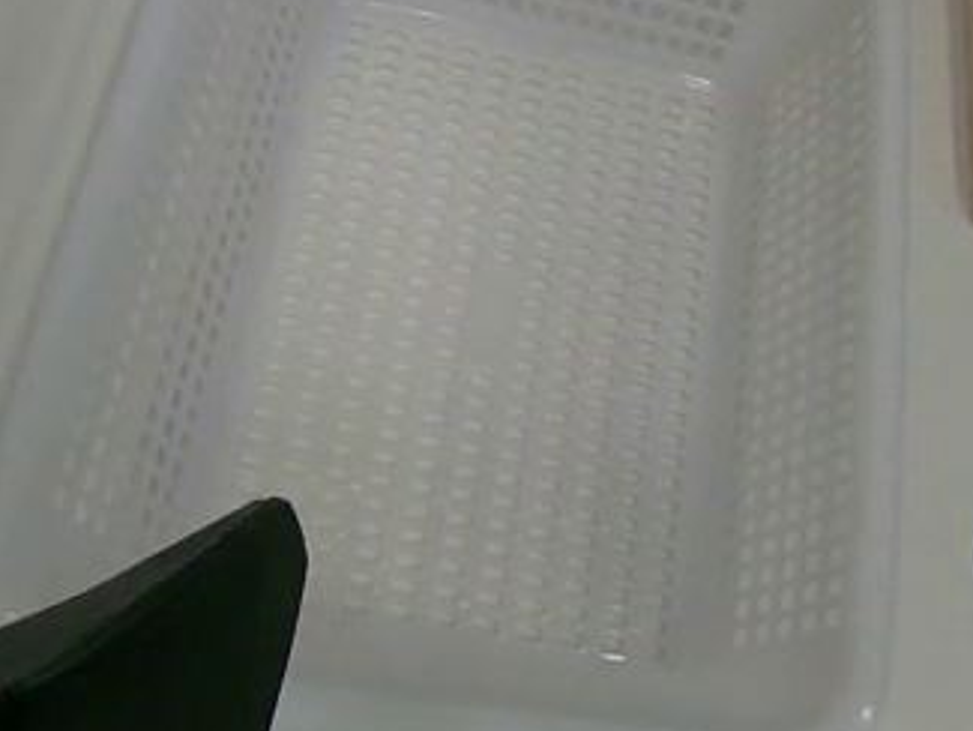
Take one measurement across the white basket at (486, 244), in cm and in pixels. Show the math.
Real size: about 26.8 cm
Edges: (85, 177), (897, 398)
Size in pixels = sqrt((897 - 85)^2 + (398 - 177)^2) = 842 px
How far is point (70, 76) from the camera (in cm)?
47.1
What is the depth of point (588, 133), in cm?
51.7
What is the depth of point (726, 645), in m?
0.430
